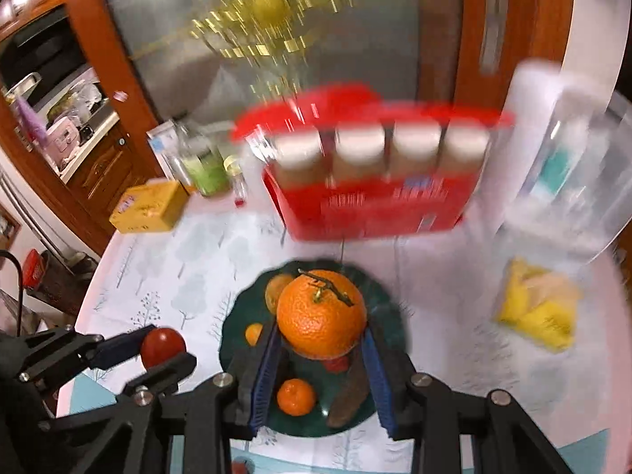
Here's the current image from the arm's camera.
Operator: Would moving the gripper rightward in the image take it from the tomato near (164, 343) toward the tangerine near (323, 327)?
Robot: Yes
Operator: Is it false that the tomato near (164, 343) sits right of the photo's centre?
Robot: Yes
